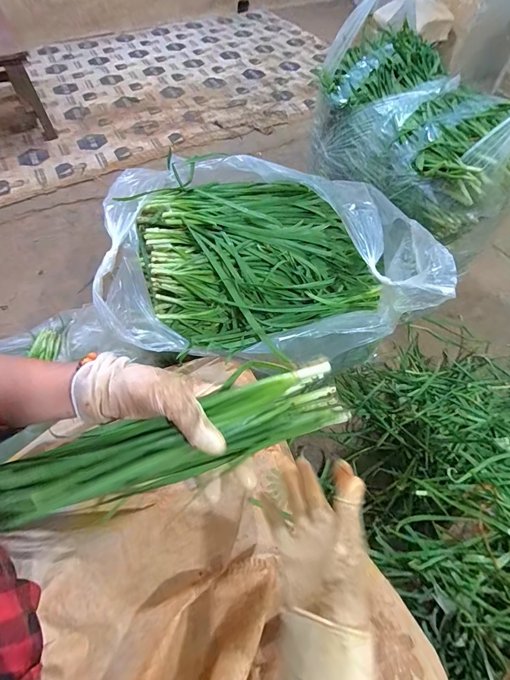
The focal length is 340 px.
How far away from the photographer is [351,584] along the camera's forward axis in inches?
9.96

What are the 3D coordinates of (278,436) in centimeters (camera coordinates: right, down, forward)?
(2.1, 8.0, 31.2)

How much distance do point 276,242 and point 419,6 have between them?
2.139m

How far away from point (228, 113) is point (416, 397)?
160.4cm

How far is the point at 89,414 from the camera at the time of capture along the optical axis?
0.314 m

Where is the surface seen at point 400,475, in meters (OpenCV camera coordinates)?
(0.346, 0.311, 0.863)

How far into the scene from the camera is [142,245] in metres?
0.610

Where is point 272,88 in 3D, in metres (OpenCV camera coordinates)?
(0.104, -1.477, 1.817)

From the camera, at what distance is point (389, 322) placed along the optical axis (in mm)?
572

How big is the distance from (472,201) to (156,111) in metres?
1.683

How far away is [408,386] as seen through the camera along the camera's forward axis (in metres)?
0.960

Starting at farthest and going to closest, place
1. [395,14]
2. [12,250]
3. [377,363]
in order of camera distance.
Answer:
[12,250] > [377,363] > [395,14]

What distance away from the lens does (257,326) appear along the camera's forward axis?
1.861ft

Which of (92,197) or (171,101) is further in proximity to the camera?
(171,101)

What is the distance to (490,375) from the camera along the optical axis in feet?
3.414

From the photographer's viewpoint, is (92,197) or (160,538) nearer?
(160,538)

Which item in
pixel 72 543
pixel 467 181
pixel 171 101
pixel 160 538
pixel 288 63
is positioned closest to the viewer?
pixel 72 543

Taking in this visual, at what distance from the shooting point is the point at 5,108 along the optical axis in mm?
1442

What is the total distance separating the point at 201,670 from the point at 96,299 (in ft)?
1.446

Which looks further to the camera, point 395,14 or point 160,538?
point 395,14

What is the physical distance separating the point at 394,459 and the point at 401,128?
0.763 m

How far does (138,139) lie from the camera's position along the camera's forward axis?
148.6 centimetres

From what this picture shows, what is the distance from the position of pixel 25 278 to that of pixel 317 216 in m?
1.083
